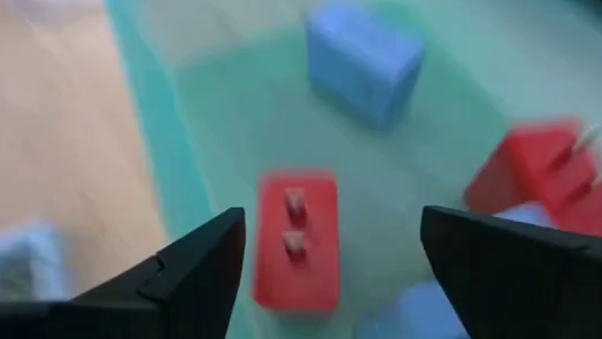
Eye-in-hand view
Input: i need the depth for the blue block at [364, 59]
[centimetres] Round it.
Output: 18 centimetres
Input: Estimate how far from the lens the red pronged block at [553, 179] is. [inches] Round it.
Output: 5 inches
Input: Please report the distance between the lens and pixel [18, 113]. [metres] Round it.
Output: 0.23 metres
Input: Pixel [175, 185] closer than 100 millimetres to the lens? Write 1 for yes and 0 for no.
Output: 0
